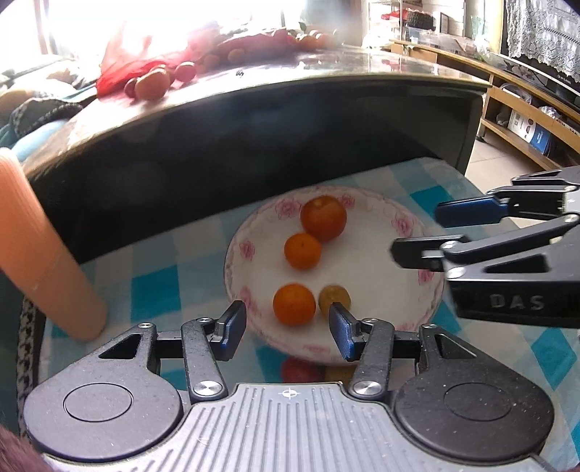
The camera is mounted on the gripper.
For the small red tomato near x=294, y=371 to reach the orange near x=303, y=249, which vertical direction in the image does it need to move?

Up.

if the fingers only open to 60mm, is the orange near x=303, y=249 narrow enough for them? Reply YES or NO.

YES.

